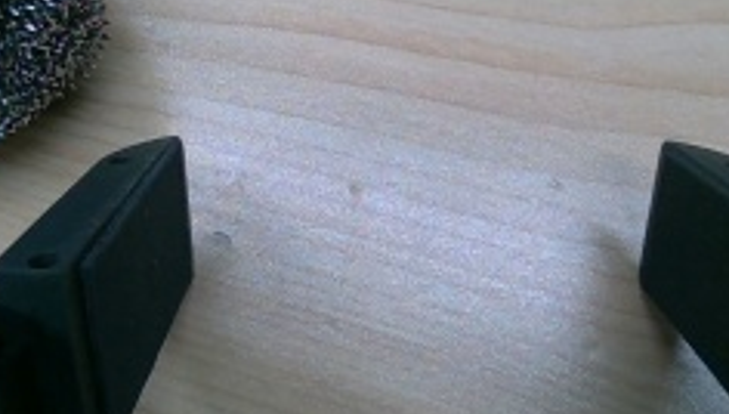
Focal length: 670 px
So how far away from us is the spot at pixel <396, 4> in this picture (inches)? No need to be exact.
Its depth is about 5 in.
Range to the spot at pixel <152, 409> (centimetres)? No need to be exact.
The depth is 10 cm.
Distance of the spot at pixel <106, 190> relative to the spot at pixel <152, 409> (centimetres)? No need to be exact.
I'd say 4 cm.
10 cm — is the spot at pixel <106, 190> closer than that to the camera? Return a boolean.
true
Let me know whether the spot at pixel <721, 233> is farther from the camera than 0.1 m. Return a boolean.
false
